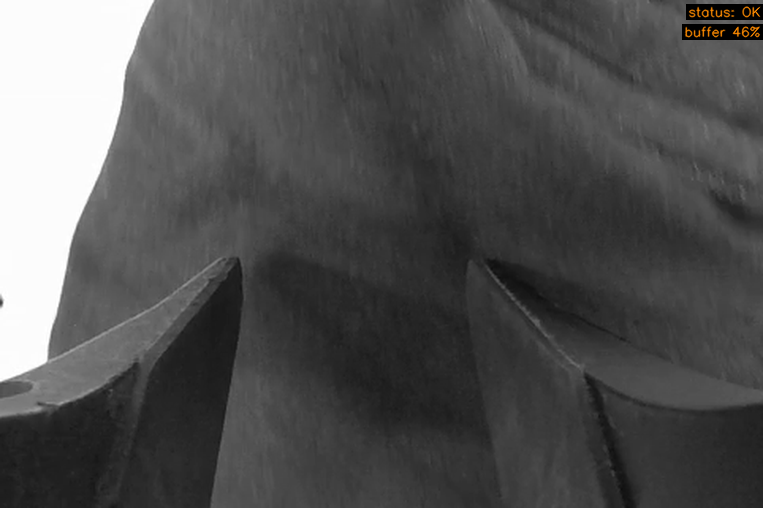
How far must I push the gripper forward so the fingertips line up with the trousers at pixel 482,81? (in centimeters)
Still 2.3 centimetres.
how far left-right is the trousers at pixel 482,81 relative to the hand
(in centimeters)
2.8 centimetres to the right to line up with the trousers at pixel 482,81.
